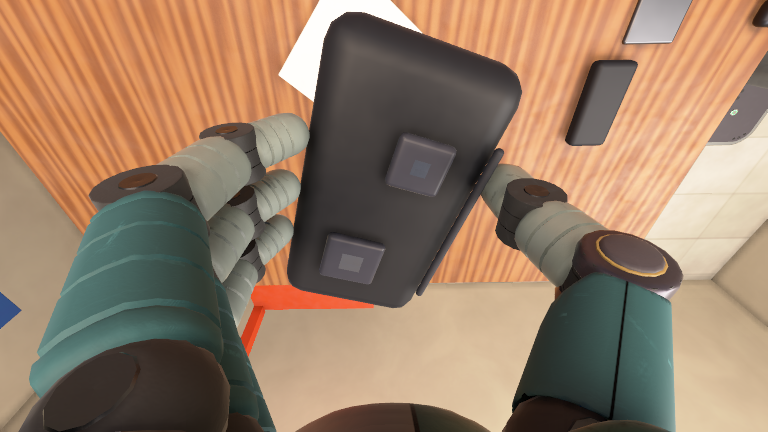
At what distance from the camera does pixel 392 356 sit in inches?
59.47

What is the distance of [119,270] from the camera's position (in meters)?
0.067

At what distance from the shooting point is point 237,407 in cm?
8.4

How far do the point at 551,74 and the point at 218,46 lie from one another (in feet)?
1.648

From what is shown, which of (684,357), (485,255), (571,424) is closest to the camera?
(571,424)

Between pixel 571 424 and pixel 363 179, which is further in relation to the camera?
pixel 363 179

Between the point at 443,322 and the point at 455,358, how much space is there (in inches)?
8.25

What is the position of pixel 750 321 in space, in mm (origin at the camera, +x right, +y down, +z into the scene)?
(2036, 586, 1639)

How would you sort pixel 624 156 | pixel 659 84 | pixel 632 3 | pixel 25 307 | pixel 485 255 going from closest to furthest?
pixel 632 3 → pixel 659 84 → pixel 624 156 → pixel 485 255 → pixel 25 307

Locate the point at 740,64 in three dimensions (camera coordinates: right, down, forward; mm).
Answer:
(543, -231, 449)

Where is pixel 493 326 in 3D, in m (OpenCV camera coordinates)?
(0.609, 0.614, 1.640)

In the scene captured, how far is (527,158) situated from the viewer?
0.539 m

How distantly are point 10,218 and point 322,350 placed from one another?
153.2 centimetres

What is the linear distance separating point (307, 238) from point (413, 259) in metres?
0.084

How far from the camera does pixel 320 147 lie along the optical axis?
182 millimetres

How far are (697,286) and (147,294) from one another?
8.912ft

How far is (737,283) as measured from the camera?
1743 millimetres

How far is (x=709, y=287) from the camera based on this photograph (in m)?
1.834

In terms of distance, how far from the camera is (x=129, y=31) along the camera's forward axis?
1.378 feet

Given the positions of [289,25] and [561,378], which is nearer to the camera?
[561,378]

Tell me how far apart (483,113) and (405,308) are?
1.691 metres

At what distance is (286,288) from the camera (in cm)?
119.4

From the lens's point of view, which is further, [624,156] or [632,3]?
[624,156]
